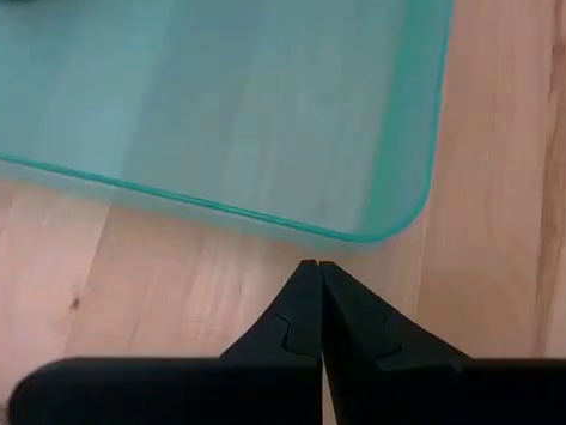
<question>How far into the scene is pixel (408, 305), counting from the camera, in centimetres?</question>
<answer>Close to 15.9 cm.</answer>
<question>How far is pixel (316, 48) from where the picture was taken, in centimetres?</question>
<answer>Its depth is about 19.1 cm.</answer>
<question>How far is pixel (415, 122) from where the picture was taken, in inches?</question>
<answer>It's roughly 7.0 in from the lens.</answer>
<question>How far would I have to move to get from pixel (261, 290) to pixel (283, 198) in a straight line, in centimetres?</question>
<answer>roughly 4.1 cm</answer>
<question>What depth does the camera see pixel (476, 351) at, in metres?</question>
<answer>It's roughly 0.154 m from the lens.</answer>
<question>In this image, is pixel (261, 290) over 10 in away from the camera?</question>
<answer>no</answer>
